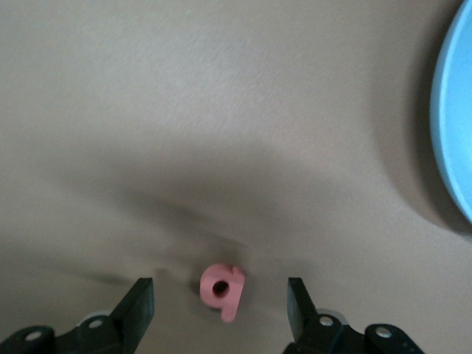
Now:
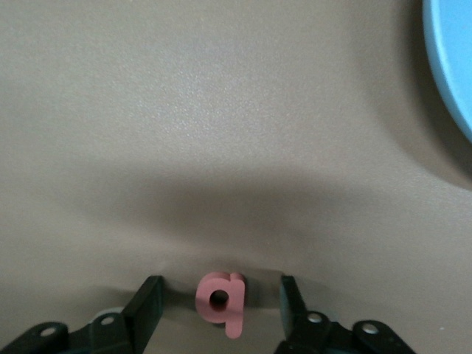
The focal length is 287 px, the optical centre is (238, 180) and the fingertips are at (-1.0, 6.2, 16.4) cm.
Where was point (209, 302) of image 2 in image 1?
[212, 290]
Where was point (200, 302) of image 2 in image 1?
[204, 288]
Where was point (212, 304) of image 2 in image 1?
[214, 291]
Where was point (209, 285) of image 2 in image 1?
[213, 276]
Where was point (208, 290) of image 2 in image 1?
[212, 280]
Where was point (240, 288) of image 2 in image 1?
[241, 281]
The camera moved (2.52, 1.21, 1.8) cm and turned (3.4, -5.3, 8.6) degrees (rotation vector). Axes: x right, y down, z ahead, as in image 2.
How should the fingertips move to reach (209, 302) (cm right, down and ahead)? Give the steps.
In image 1: (212, 290)
Lens distortion: small
Corrected for the turn = (212, 290) rotated by (-3.4, 5.3, -8.6) degrees = (257, 311)
Parallax in x = 257 - 209 = 48 px
Pixels from centre = 257 - 238 = 19 px
Depth = (focal length · move right - pixels from centre · move ahead) / parallax = (287 · 2.52 - 19 · 1.8) / 48 = (723.24 - 34.2) / 48 = 689.04 / 48 = 14.4 cm
Right of the camera = (x - centre x) · depth / focal length = (209 - 238) · 14.4 / 287 = -1.5 cm
Down from the camera = (y - centre y) · depth / focal length = (302 - 180) · 14.4 / 287 = 6.1 cm
From the fingertips = (right, down, depth) - fingertips = (-1.5, 6.1, 14.4) - (-1.0, 6.2, 16.4) = (-0.5, -0.1, -2.0) cm
Between the fingers? yes
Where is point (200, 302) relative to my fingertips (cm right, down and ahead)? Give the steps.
In image 1: (204, 288)
Lens distortion: small
Corrected for the turn = (204, 288) rotated by (-3.4, 5.3, -8.6) degrees = (248, 309)
Parallax in x = 248 - 200 = 48 px
Pixels from centre = 248 - 238 = 10 px
Depth = (focal length · move right - pixels from centre · move ahead) / parallax = (287 · 2.52 - 10 · 1.8) / 48 = (723.24 - 18) / 48 = 705.24 / 48 = 14.7 cm
Right of the camera = (x - centre x) · depth / focal length = (200 - 238) · 14.7 / 287 = -1.9 cm
Down from the camera = (y - centre y) · depth / focal length = (302 - 180) · 14.7 / 287 = 6.2 cm
From the fingertips = (right, down, depth) - fingertips = (-1.9, 6.2, 14.7) - (-1.0, 6.2, 16.4) = (-0.9, 0.0, -1.7) cm
Between the fingers? yes
